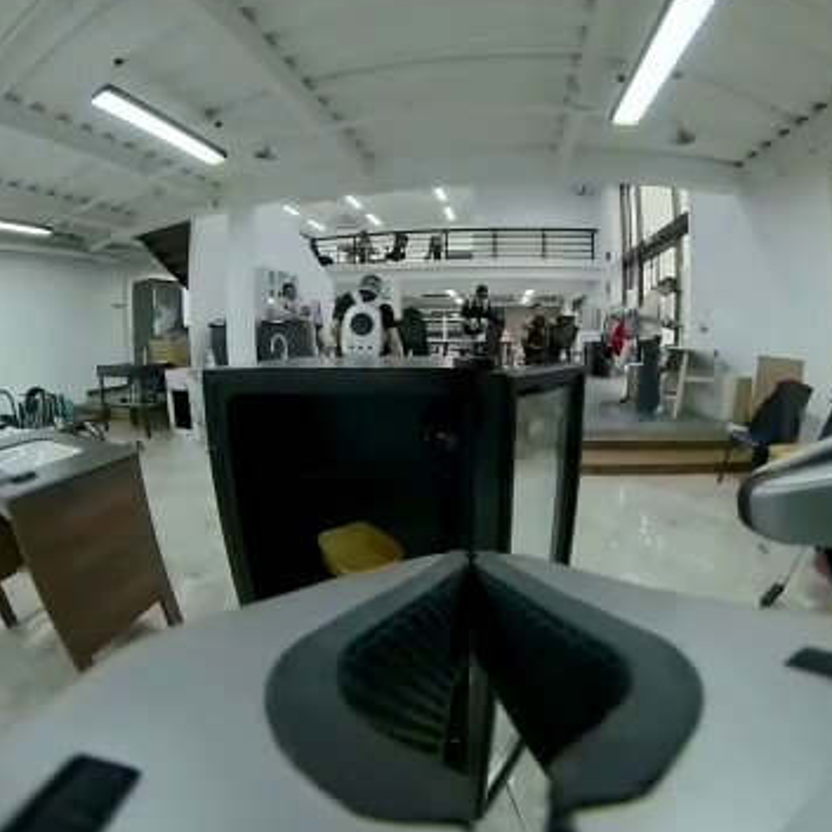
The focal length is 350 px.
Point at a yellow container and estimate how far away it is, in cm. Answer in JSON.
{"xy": [359, 550], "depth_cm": 63.6}
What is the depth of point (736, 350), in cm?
314.2
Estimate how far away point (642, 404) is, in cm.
384.9
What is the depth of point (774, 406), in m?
2.12
